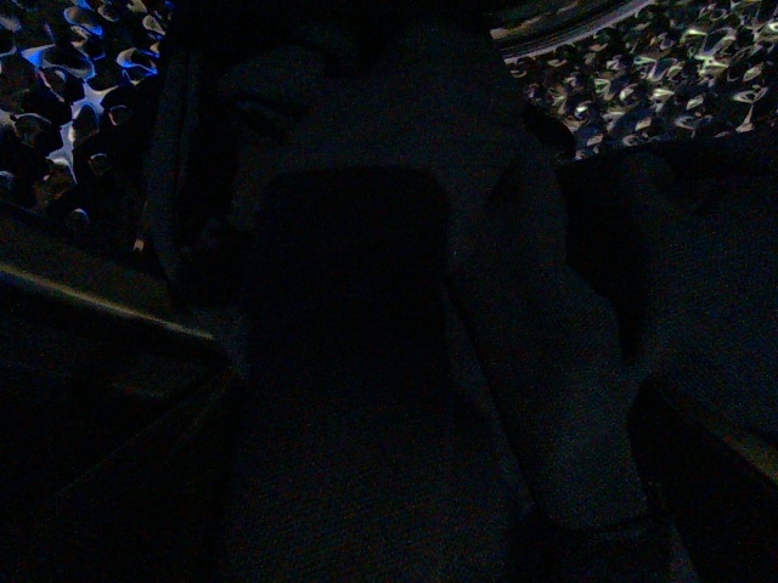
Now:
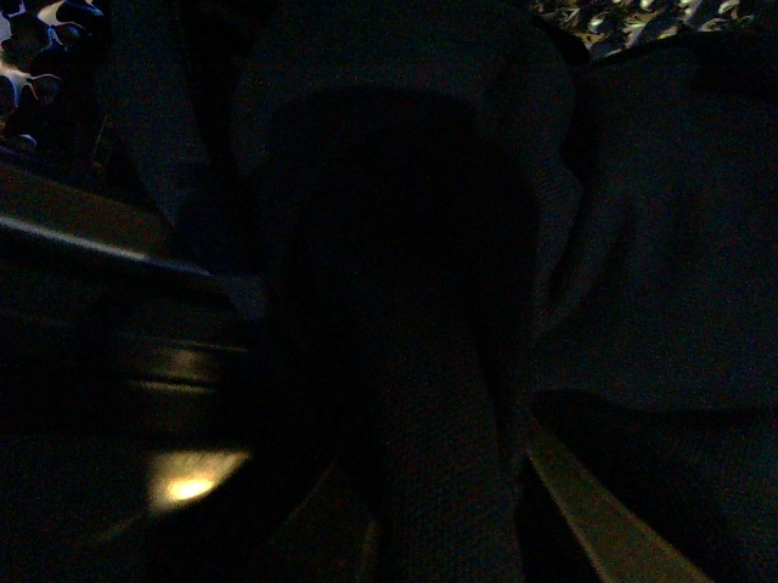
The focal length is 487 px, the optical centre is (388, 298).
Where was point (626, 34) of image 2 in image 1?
[606, 121]
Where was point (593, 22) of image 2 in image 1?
[578, 108]
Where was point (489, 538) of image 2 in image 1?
on the gripper
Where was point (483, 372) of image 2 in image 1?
on the gripper
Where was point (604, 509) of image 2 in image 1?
on the gripper
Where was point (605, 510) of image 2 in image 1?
on the gripper
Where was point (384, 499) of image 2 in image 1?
on the gripper
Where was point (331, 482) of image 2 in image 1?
on the gripper
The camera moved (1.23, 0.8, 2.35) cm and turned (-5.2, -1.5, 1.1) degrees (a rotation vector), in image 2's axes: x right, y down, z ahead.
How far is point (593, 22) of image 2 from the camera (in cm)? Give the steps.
In image 1: (578, 108)
Lens distortion: small
Corrected for the turn = (578, 108) rotated by (5.2, 1.5, -1.1) degrees = (597, 49)
Parallax in y = 49 - 22 = 27 px
Pixels from centre = 49 - 298 = -249 px
Depth = (focal length * move down - pixels from centre * move ahead) / parallax = (487 * 0.8 - (-249) * 2.35) / 27 = (389.6 - (-585.15)) / 27 = 974.75 / 27 = 36.1 cm
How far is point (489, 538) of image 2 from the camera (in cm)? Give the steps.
In image 1: it moves with the camera, so can't triangulate
Depth by eye ~ 5.9 cm
